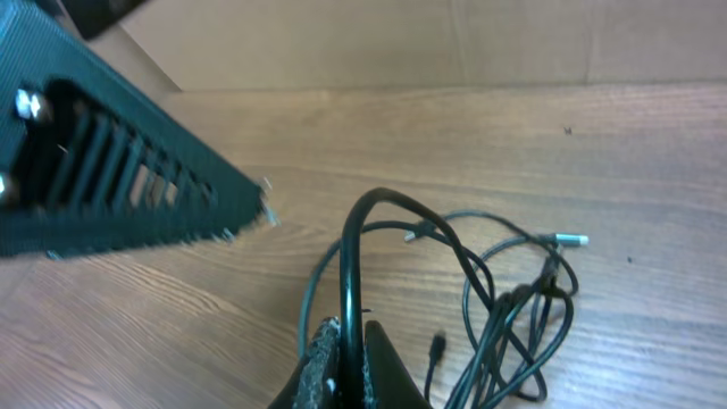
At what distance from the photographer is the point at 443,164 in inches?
17.82

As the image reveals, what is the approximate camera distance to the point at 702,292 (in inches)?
11.39

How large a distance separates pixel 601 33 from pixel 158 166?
0.44m

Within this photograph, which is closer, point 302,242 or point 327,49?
point 302,242

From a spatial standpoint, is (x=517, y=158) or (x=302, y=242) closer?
(x=517, y=158)

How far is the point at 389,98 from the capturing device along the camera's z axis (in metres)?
0.56

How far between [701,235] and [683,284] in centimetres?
4.8

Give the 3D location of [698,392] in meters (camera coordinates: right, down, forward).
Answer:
(0.240, 0.136, 0.261)

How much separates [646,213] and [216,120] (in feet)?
2.26

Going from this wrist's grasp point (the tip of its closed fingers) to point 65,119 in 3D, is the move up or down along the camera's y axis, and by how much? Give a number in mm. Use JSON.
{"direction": "up", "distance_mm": 57}

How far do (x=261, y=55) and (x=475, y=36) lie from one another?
1.181 ft

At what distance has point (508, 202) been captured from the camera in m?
0.39

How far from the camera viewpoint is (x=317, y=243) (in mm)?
464

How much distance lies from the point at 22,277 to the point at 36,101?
0.85 meters

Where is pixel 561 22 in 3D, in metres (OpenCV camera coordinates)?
(0.214, -0.191, 0.388)

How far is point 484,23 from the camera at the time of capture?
422 millimetres

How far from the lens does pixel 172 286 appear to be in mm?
526

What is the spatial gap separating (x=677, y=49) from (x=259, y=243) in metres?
0.52

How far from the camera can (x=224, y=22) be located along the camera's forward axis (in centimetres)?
59.1

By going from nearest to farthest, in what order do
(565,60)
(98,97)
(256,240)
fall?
(98,97) < (565,60) < (256,240)

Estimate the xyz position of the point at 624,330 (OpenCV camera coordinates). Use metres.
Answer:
(0.214, 0.104, 0.296)

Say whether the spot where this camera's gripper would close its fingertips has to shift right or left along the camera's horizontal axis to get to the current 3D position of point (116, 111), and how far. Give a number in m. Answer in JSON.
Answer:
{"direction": "left", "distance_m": 0.067}

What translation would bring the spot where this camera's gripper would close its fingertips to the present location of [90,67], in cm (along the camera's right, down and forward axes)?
(-7.2, -7.1, 0.2)

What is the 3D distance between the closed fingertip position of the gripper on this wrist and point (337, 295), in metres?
0.33

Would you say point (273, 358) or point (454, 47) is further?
point (454, 47)

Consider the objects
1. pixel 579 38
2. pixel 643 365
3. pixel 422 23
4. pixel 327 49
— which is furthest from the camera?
pixel 327 49

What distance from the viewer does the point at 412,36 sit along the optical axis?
0.48m
